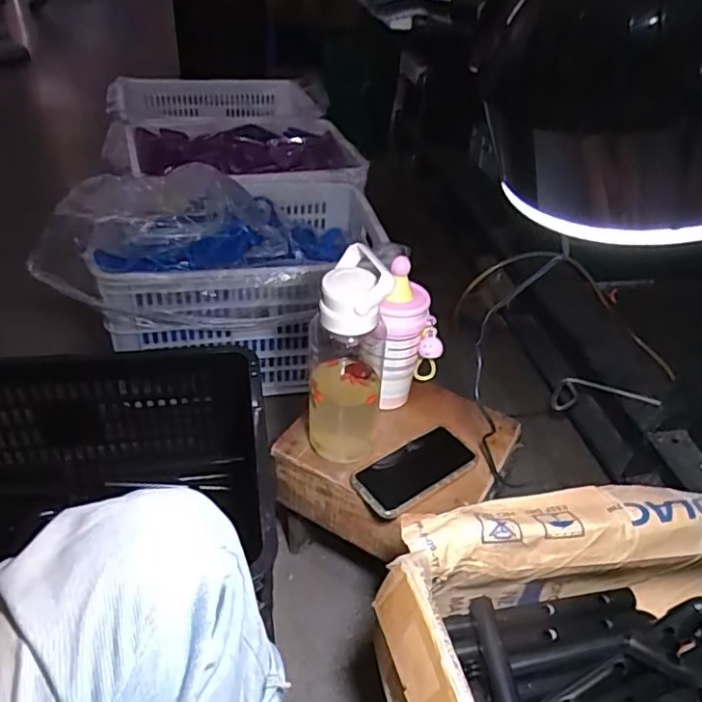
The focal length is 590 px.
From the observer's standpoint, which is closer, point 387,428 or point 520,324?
point 387,428

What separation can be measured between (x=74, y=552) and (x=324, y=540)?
1.809 feet

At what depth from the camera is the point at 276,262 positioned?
101.0cm

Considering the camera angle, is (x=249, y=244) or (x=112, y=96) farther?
(x=112, y=96)

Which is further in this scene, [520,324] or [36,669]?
[520,324]

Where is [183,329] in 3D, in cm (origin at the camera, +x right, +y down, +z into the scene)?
(-29.0, -3.8, 102.6)

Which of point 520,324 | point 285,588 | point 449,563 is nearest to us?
point 449,563

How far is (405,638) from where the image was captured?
504mm

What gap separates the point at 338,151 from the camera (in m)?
1.389

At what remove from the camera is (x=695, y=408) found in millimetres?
846

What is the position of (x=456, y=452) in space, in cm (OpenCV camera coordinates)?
(15.7, 15.1, 88.0)

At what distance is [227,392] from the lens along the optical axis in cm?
86.0

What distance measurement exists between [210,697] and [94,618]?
0.429 ft

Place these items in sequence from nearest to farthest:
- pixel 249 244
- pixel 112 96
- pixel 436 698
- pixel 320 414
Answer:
pixel 436 698 → pixel 320 414 → pixel 249 244 → pixel 112 96

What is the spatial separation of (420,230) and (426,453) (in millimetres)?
857

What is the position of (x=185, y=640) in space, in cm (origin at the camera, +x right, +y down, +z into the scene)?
(-11.9, 20.8, 42.4)

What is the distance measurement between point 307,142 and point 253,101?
15.18 inches

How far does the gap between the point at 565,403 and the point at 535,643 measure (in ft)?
1.627

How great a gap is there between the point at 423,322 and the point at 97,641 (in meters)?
0.511

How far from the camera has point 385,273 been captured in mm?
613

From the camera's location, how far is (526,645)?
1.945 feet

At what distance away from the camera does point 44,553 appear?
0.421 m

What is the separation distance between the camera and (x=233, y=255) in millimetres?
1022
